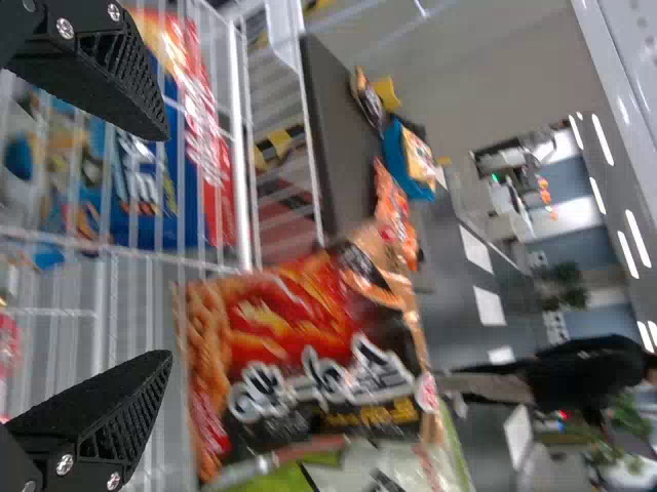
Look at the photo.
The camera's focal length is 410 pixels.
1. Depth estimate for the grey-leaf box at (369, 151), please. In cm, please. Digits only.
Can't see any grey-leaf box.
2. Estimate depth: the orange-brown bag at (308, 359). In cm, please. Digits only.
28.5
